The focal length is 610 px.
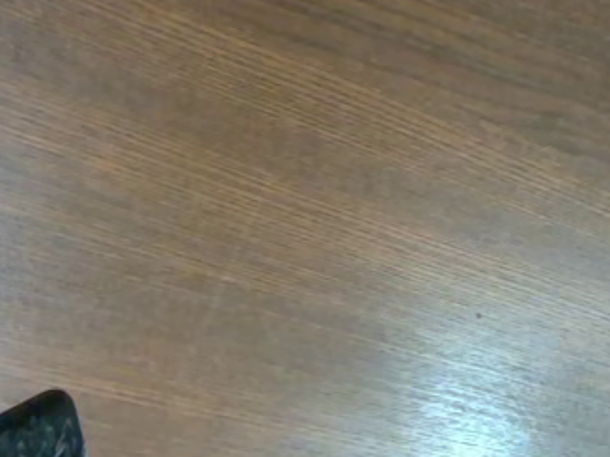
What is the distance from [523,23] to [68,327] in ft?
0.733

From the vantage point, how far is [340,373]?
0.280 m

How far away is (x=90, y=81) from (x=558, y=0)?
180mm

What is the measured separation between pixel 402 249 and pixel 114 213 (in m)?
0.117

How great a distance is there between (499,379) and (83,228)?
0.197 metres

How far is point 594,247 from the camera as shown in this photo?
0.260 meters

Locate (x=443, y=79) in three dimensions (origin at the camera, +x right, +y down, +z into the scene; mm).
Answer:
(54, -59, 233)

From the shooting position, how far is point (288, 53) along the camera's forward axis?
22.9cm

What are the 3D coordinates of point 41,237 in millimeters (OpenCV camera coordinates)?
(-103, 4, 253)

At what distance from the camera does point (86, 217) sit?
251 millimetres

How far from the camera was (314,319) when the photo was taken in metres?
0.270

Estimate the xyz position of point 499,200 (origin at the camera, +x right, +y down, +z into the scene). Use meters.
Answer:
(0.083, -0.012, 0.251)

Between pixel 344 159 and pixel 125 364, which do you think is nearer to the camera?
pixel 344 159

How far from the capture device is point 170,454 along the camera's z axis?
29.3 centimetres

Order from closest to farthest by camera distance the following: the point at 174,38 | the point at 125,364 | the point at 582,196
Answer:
the point at 174,38 < the point at 582,196 < the point at 125,364

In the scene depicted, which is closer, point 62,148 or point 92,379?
point 62,148

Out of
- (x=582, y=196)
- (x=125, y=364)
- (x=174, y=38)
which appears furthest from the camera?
(x=125, y=364)

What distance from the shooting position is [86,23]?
225 mm

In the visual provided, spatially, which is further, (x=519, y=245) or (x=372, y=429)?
(x=372, y=429)

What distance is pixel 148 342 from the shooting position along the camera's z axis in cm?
27.1

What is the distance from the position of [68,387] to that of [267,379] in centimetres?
8.5

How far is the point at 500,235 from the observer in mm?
257

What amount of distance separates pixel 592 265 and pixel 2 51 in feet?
0.832
